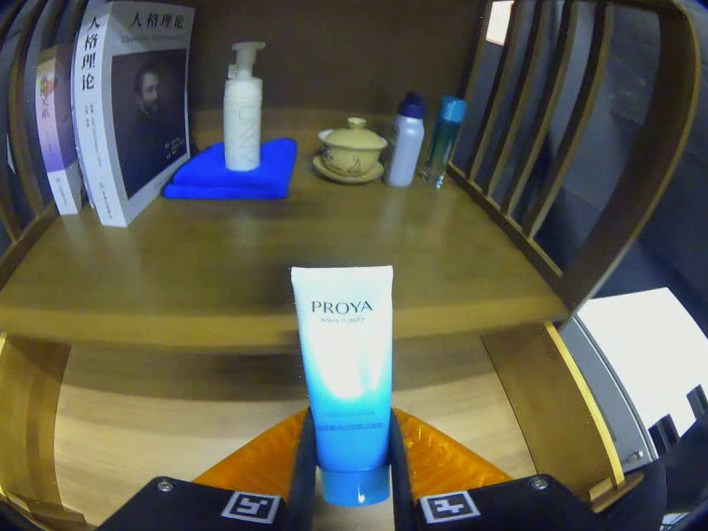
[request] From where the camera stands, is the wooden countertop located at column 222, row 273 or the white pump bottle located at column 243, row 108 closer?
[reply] Should be the wooden countertop.
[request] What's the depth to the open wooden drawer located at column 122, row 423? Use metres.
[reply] Around 0.210 metres.
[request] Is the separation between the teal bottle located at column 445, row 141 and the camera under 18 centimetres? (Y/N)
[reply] N
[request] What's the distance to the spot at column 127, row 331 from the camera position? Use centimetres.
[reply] The camera is 17.6 centimetres from the spot at column 127, row 331.
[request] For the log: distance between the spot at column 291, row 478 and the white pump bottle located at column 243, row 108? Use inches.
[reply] Roughly 14.0 inches.
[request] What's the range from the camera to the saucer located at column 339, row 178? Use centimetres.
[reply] I'd say 36.1 centimetres.
